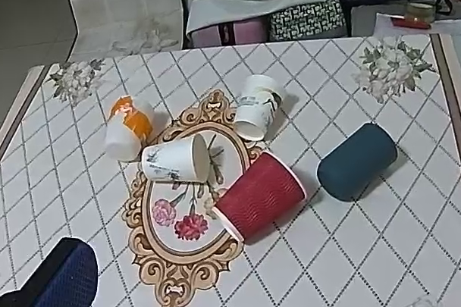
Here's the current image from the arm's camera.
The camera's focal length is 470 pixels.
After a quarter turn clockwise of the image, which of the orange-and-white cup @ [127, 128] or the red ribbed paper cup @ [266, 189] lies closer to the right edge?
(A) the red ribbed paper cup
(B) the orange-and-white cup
(B) the orange-and-white cup
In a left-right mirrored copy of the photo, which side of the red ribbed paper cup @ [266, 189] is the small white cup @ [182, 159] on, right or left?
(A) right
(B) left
(A) right
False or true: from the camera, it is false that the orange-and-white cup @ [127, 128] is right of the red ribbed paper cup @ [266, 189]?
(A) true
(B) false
(A) true
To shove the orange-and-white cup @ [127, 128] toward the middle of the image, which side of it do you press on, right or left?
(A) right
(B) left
(B) left
